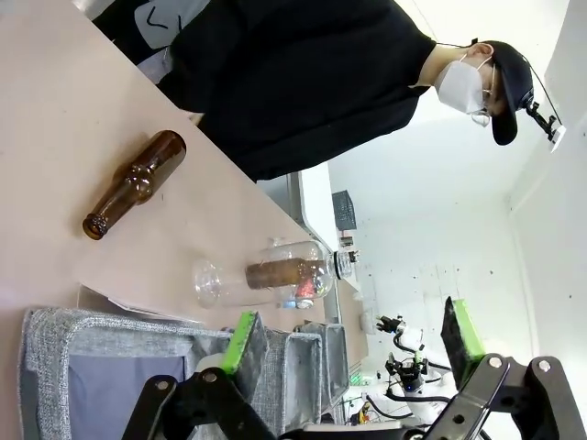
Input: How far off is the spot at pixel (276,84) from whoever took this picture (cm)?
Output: ~58.9 cm
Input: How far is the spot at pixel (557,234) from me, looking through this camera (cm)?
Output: ~237.4 cm
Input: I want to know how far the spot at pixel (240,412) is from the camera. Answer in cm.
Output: ~8.0 cm
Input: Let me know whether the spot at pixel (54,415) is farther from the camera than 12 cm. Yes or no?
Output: yes
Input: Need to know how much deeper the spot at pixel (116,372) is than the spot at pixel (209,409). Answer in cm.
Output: ~21.7 cm
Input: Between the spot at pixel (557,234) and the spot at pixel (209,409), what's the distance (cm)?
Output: ~335.4 cm
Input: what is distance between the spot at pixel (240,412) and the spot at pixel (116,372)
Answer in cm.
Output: ~30.1 cm
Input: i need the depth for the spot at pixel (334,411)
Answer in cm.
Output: ~178.4 cm
